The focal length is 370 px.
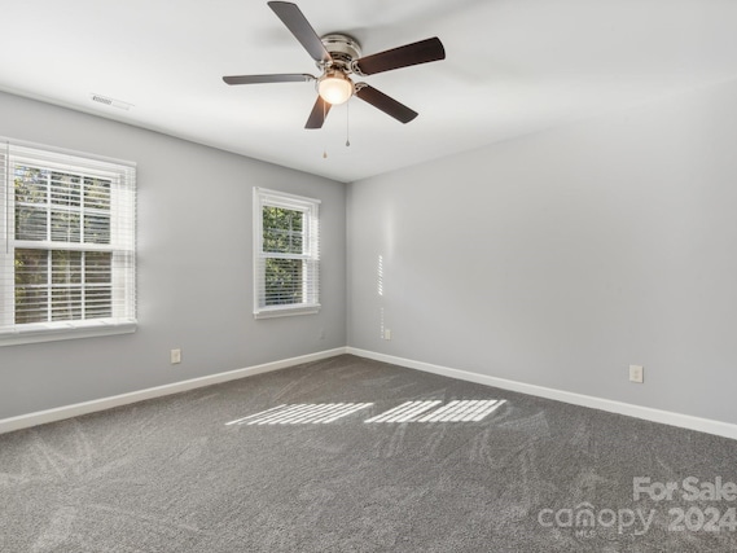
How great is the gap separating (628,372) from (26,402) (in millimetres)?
4477

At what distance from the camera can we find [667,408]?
2802mm

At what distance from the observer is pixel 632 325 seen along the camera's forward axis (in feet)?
9.63

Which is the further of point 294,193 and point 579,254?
point 294,193

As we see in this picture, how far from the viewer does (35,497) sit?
1.78 meters

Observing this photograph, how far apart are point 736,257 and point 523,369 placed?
1683 mm

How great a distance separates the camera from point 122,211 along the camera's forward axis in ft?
9.96

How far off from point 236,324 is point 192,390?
747 millimetres

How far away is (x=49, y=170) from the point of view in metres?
2.68

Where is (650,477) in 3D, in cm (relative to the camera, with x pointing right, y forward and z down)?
(152, 208, 109)

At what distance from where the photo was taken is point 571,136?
10.5 feet

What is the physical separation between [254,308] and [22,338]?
1.88 meters

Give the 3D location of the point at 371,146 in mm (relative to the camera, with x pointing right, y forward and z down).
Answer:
(22, 3671, -1276)

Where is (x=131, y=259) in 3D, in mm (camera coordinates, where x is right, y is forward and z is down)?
(-2005, 3058, -142)

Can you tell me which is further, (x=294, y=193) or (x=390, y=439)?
(x=294, y=193)

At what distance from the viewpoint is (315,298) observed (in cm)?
463

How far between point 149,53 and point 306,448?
2.56 m

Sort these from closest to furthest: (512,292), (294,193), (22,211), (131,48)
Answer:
(131,48) → (22,211) → (512,292) → (294,193)

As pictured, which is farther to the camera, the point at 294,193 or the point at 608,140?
the point at 294,193

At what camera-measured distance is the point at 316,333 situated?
15.2 ft

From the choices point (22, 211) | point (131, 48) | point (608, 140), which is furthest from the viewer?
point (608, 140)

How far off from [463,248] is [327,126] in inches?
71.7

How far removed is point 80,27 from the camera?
1877 millimetres
